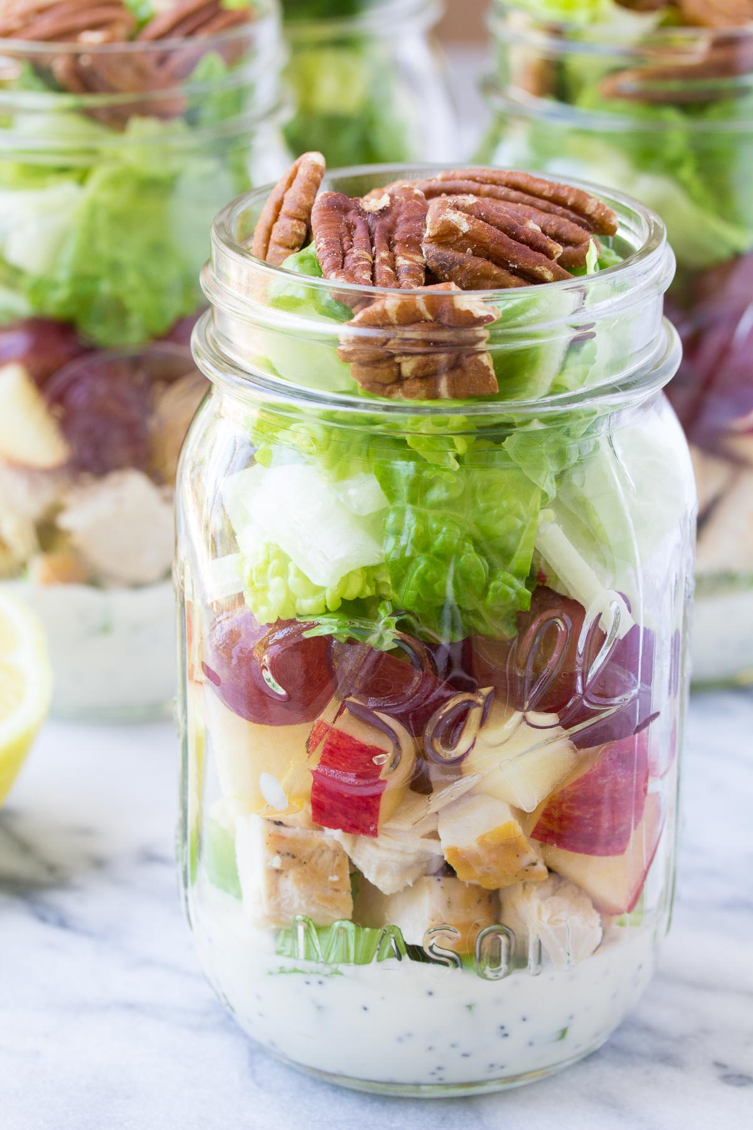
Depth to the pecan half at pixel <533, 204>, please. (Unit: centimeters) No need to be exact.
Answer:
Along the camera's viewing axis, the pecan half at pixel <533, 204> is 33 centimeters out.
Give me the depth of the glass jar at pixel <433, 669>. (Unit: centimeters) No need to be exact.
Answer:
The depth of the glass jar at pixel <433, 669> is 31 centimeters.
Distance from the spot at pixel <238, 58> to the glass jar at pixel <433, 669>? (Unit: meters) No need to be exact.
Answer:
The distance of the glass jar at pixel <433, 669> from the spot at pixel <238, 58> is about 0.17 meters.
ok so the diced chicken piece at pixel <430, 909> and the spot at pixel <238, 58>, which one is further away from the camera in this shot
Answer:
Checking the diced chicken piece at pixel <430, 909> against the spot at pixel <238, 58>, the farther from the camera turns out to be the spot at pixel <238, 58>.
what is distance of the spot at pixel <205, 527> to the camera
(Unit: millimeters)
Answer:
Relative to the camera, the spot at pixel <205, 527> sits at a depth of 330 millimeters.
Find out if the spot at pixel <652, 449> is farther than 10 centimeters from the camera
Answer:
Yes
